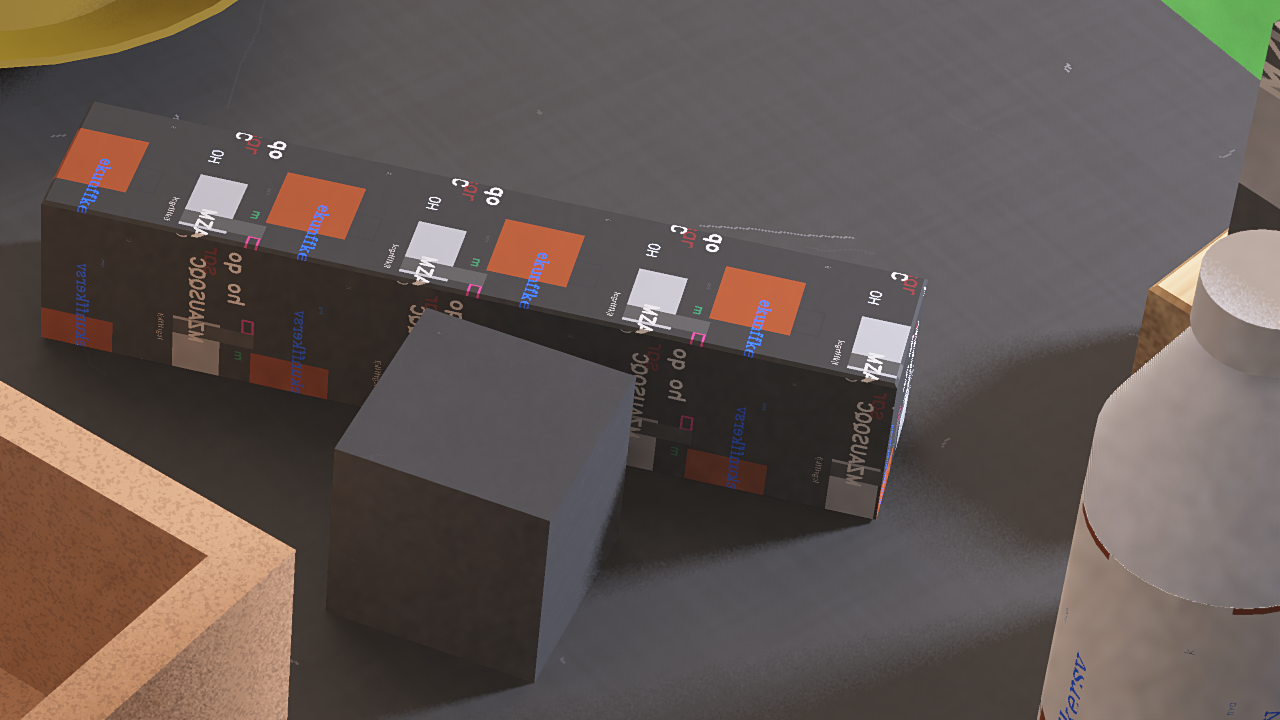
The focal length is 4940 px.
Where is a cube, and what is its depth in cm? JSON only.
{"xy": [478, 493], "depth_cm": 108.1}
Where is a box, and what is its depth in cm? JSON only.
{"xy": [401, 243], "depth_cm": 115.1}
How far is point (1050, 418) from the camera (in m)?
1.190
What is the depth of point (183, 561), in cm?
103.4
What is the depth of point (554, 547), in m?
1.089
